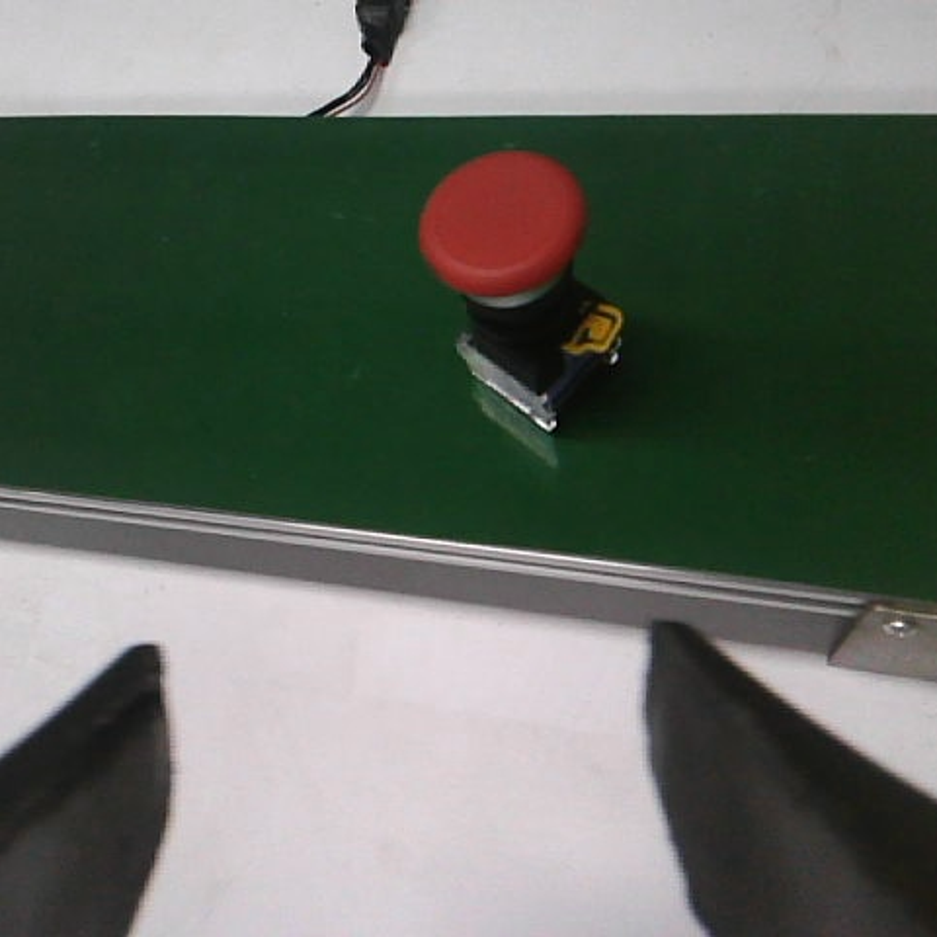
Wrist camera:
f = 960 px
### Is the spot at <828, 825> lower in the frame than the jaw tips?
yes

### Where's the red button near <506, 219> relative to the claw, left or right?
right

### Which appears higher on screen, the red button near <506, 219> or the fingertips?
the red button near <506, 219>

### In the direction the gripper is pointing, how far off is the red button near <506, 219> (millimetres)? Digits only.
109

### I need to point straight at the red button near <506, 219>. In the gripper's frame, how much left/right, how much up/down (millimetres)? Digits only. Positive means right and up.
[19, 44]

